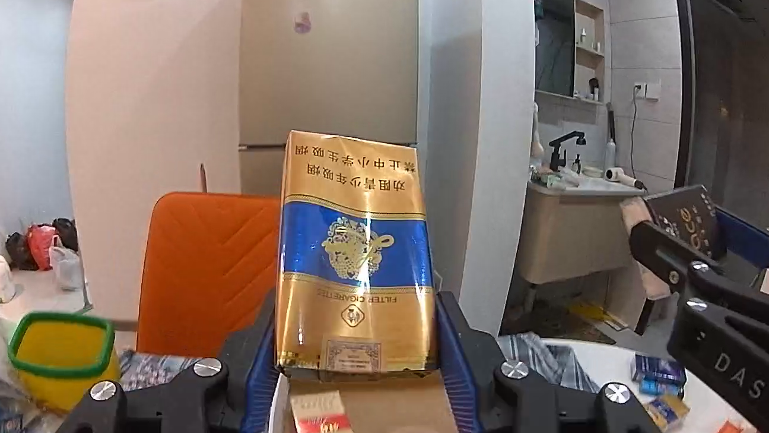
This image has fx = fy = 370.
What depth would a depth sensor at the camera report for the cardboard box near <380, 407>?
14.8 in
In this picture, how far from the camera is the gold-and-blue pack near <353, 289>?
4.1 in
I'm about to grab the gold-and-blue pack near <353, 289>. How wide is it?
1.9 in
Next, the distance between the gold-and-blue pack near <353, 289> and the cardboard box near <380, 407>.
13.5 in
